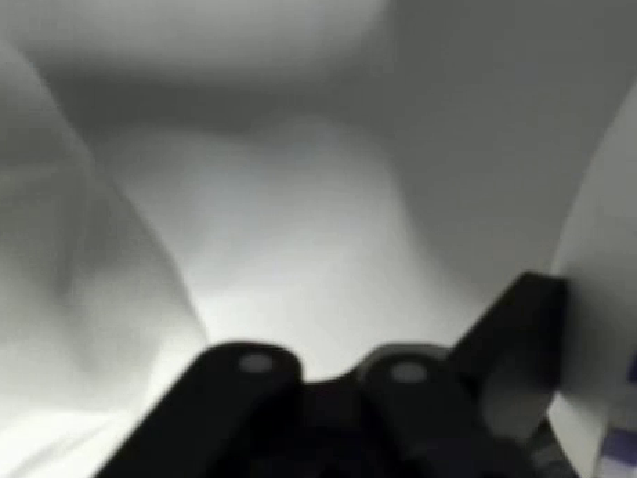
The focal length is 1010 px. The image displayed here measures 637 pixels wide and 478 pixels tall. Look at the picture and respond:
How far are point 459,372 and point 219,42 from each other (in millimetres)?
62

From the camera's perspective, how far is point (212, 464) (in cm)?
10.8

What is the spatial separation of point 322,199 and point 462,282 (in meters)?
0.046

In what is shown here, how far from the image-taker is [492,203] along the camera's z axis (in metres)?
0.206

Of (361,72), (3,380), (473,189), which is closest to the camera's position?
(3,380)

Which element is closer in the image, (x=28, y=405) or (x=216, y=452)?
(x=216, y=452)

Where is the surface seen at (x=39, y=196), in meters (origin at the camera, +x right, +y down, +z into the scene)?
(-0.038, -0.006, 0.142)

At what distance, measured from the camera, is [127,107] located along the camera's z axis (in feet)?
0.499

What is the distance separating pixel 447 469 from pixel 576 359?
0.054 metres

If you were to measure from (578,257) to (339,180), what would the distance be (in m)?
0.049

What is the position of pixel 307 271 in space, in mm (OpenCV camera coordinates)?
(-2, 6, 189)

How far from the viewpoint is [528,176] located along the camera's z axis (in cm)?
20.8

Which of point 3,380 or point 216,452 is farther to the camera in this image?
point 3,380

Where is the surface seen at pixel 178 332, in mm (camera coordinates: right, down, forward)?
(-23, 16, 172)

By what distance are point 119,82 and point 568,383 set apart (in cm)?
8.0

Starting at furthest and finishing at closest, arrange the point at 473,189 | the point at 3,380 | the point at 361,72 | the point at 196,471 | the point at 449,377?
1. the point at 473,189
2. the point at 361,72
3. the point at 3,380
4. the point at 449,377
5. the point at 196,471

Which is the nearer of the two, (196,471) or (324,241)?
(196,471)

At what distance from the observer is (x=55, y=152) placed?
0.142 metres

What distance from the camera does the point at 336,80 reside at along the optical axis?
6.68 inches

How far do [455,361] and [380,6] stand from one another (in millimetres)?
64

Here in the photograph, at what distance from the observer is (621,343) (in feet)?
0.441

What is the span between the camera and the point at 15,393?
15.2 cm

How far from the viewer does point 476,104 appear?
0.190 m
